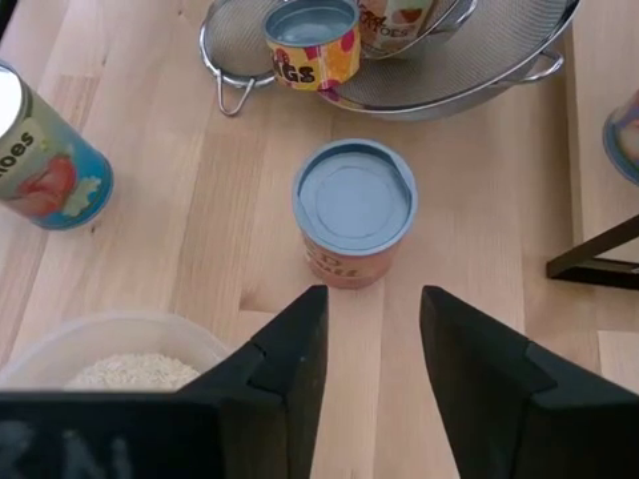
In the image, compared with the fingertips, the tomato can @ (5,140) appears higher.
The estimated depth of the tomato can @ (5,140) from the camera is 21.7 cm.
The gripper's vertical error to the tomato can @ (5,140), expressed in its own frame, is 2.7 cm up.
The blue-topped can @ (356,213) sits 11.6 cm from the gripper's fingertips.
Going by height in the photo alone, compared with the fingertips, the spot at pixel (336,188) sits higher.
